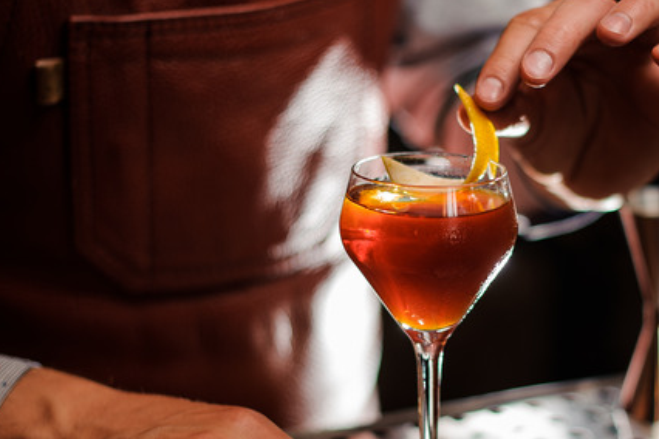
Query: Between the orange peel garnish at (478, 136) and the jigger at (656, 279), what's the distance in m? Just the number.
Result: 0.169
